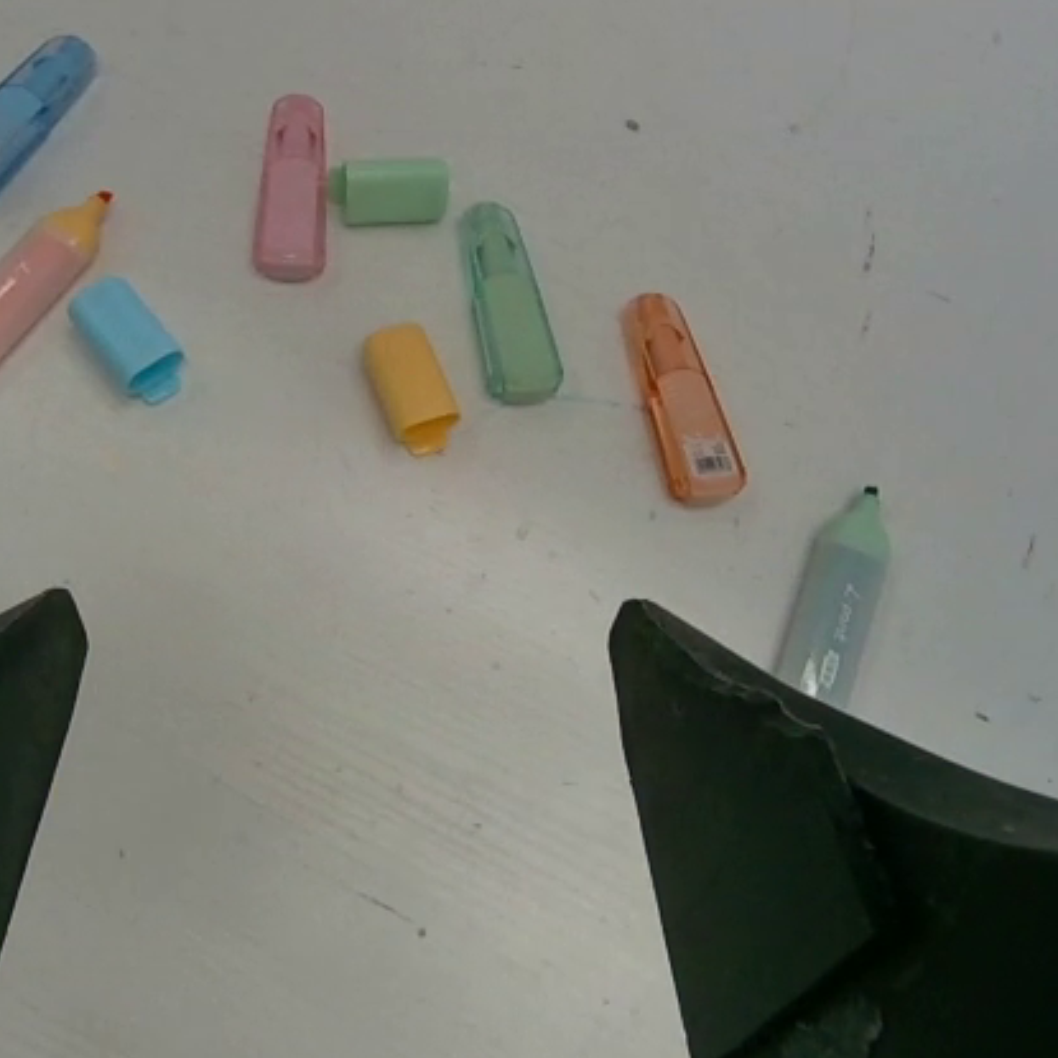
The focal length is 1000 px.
The stubby blue cap is roughly 2.4 cm across.
The estimate for the length of the stubby blue cap is 4.8 cm.
The picture puts the stubby blue cap at a depth of 33.8 cm.
